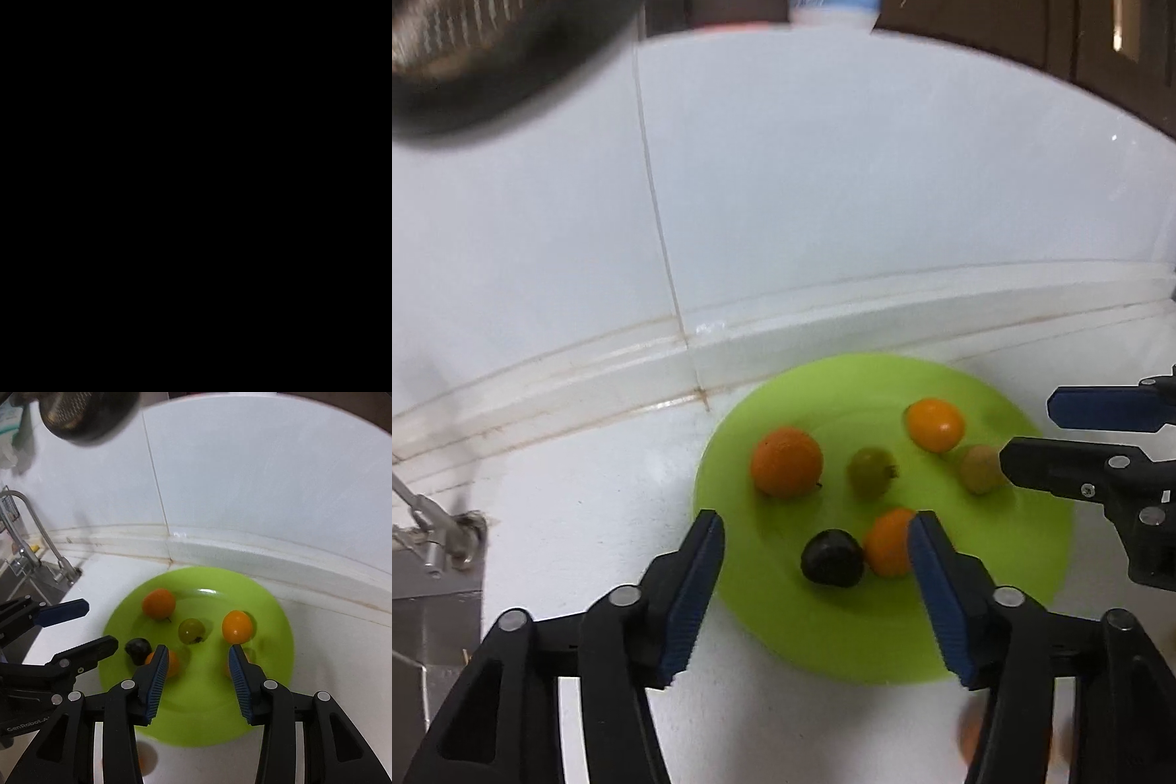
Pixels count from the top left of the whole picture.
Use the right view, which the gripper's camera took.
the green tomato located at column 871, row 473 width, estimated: 0.027 m.
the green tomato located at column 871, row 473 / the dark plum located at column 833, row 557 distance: 0.053 m.
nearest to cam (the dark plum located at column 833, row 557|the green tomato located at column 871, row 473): The dark plum.
